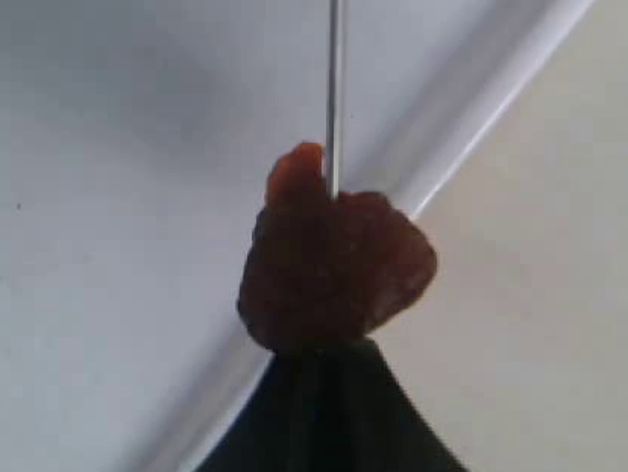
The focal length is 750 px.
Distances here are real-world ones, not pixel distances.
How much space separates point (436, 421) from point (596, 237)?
5.2cm

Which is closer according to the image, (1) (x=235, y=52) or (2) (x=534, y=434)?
(2) (x=534, y=434)

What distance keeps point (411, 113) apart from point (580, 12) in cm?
4.1

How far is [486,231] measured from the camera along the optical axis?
161 mm

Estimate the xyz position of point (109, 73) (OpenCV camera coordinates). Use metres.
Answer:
(-0.055, -0.044, 0.202)

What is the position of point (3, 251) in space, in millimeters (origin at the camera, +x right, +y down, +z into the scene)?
(-87, 4, 213)

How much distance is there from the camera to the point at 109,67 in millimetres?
202

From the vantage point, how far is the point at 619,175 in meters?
0.151

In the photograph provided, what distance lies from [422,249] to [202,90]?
9.9cm

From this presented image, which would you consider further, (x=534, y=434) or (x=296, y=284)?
(x=534, y=434)

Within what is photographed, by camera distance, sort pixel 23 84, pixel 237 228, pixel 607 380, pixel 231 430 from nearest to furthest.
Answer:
pixel 231 430, pixel 607 380, pixel 237 228, pixel 23 84

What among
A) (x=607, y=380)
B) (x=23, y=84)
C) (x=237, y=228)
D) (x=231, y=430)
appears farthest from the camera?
(x=23, y=84)

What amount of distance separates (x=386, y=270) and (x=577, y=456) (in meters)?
0.075

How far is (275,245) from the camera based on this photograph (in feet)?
0.345

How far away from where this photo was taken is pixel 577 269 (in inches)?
6.05

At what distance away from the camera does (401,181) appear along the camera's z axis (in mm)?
166

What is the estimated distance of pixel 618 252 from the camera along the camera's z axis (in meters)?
0.151

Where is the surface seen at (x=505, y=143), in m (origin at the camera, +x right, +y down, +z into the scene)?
(0.041, -0.020, 0.160)

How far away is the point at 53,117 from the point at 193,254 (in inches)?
2.35

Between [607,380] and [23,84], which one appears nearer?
[607,380]

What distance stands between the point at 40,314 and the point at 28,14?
3.37 inches

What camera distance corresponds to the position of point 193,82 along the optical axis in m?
0.191

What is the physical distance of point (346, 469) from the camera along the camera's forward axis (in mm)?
95
